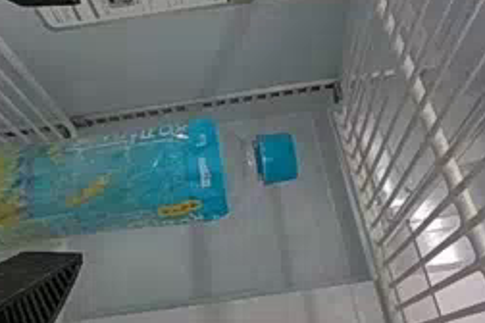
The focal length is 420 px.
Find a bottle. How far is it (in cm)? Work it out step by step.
Position in the image: (162, 175)
Edge pixels: (115, 135), (128, 228)
Span in pixels = sqrt((128 - 115)^2 + (228 - 135)^2) = 94 px
Physical span ≈ 5.5 cm
Depth = focal length * physical span / span in pixels = 420 * 5.5 / 94 = 24.6 cm
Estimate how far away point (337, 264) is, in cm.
38.1
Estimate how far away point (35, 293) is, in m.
0.142
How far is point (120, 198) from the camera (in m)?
0.233
